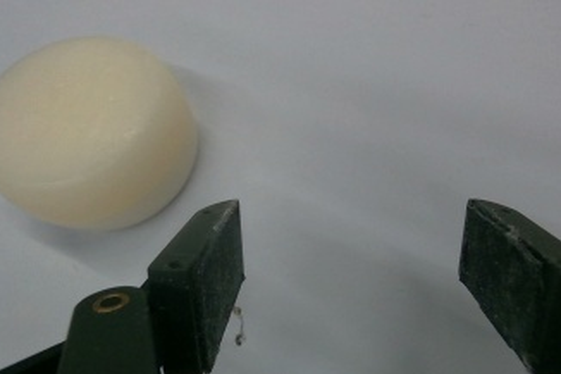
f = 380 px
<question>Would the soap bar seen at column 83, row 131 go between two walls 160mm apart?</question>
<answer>yep</answer>
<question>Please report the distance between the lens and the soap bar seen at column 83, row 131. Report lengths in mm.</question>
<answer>111mm</answer>
